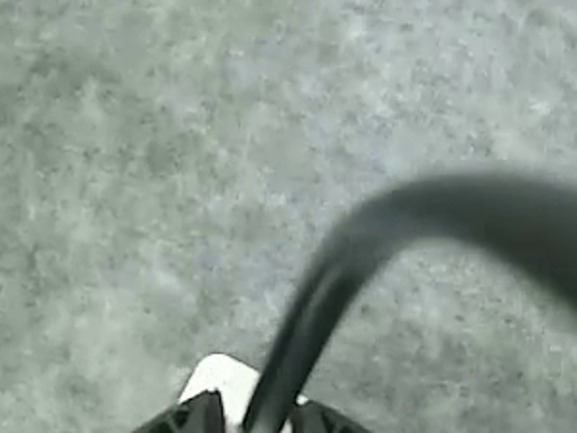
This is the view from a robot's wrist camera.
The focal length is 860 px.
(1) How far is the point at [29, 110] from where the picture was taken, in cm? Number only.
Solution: 17.1
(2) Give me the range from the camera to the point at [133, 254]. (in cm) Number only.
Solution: 16.7
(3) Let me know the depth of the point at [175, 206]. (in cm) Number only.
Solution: 16.9
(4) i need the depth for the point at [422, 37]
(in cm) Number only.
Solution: 17.5
